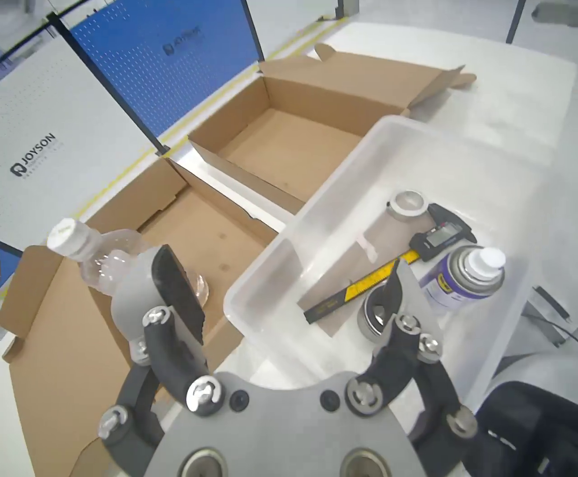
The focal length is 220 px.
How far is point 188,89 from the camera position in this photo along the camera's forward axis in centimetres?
196.3

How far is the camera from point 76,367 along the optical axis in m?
0.259

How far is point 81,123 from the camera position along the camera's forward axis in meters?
1.556

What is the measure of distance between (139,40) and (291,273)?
2350mm

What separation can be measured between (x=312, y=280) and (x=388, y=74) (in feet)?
1.441

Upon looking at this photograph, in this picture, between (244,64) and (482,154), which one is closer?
(482,154)

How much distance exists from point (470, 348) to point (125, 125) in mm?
2487

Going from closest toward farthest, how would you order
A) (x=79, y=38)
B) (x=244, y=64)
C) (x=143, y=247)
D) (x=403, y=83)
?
(x=143, y=247) → (x=403, y=83) → (x=79, y=38) → (x=244, y=64)

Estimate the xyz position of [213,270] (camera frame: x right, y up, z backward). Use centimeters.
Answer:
(-10.9, -3.4, -33.0)

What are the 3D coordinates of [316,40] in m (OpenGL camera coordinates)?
(0.357, 2.310, -2.283)

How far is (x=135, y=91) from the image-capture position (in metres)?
1.694

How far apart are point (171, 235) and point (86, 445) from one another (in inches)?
11.78

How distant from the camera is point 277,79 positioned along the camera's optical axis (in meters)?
0.429

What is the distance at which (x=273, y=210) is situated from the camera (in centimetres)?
35.6

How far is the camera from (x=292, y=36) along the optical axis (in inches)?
92.47

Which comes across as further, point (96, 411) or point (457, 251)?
point (96, 411)

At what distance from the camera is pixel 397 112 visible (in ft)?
1.033

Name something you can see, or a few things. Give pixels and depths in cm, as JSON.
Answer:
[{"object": "caliper", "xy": [361, 282], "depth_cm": 26.4}]
